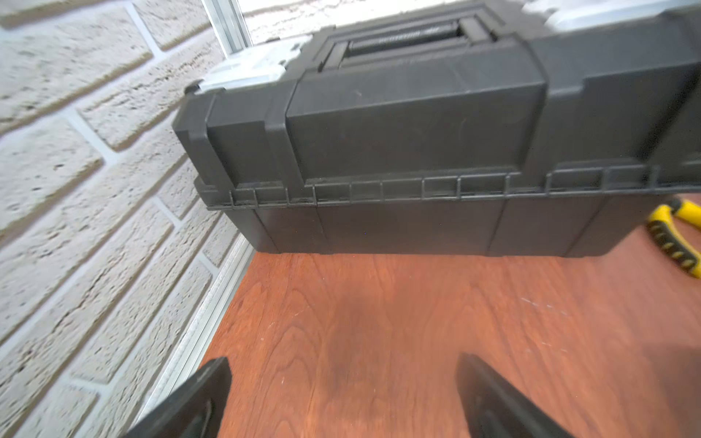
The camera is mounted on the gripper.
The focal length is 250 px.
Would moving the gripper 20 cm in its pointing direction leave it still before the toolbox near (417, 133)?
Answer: nope
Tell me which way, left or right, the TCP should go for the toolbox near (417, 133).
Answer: right
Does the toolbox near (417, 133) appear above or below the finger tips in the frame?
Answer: above
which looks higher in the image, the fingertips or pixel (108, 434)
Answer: the fingertips
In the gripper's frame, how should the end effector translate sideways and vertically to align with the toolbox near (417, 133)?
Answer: right by 5.2 cm, up by 6.4 cm
